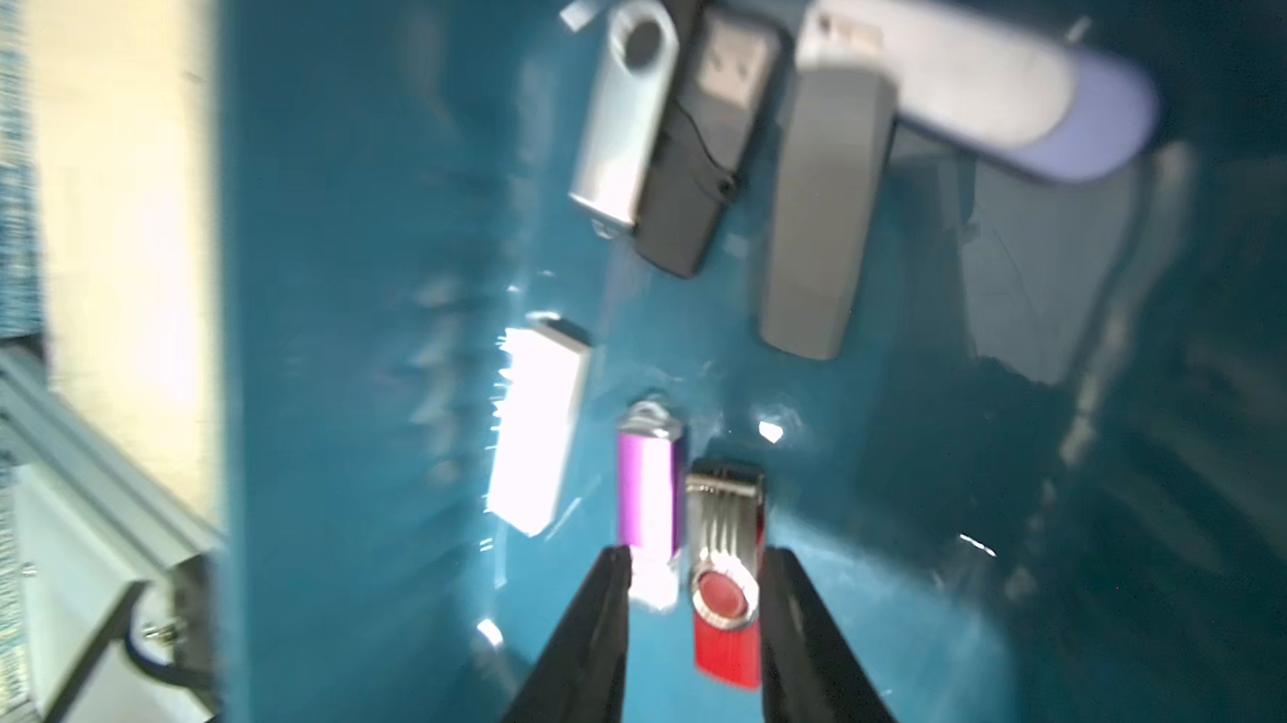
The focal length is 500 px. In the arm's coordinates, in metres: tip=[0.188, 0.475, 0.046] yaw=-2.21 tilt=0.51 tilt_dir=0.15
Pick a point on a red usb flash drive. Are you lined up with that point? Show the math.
Red usb flash drive: at (727, 595)
Going straight down, the gripper lands at: (736, 515)
Gap right in the picture ≈ -0.001 m
Gap up in the picture ≈ -0.020 m
Picture right, in the arm's axes = (cos(yaw), sin(yaw)) = (cos(-2.21), sin(-2.21)) = (-0.597, -0.803)
Picture up, in the arm's axes = (-sin(yaw), cos(yaw)) = (0.803, -0.597)
Move = gap right · picture right + gap up · picture up = -0.001 · (-0.597, -0.803) + (-0.020) · (0.803, -0.597) = (-0.015, 0.013) m
Goal = tip + move = (0.188, 0.475) + (-0.015, 0.013) = (0.173, 0.488) m
Length of the move = √((-0.015)² + 0.013²) = 0.01985 m
Lined up (within 0.02 m)? 0.01985 < 0.02, so yes
